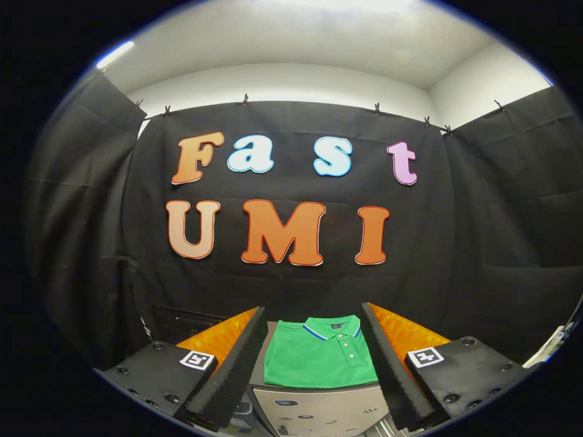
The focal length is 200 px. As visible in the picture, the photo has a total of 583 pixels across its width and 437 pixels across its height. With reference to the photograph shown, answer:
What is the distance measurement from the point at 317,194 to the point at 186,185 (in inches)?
25.39

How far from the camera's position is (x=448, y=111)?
1152mm

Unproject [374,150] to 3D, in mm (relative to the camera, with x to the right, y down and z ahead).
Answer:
(433, -421, 949)

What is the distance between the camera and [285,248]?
2.838 ft

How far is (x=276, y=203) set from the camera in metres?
0.89

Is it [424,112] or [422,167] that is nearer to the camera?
[422,167]

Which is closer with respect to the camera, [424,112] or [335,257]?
[335,257]

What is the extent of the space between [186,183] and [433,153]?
4.796 feet

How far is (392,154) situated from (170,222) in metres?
1.24

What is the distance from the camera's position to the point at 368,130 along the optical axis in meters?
0.97

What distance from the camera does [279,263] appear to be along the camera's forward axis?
0.87 metres

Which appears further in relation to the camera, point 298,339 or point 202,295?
point 202,295

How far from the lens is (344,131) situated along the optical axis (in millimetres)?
960

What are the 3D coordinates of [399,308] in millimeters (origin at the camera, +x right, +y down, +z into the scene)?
(567, 563, 852)

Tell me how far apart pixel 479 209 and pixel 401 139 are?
688 millimetres

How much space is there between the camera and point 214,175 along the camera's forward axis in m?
0.90

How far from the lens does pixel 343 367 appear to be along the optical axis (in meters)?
0.31
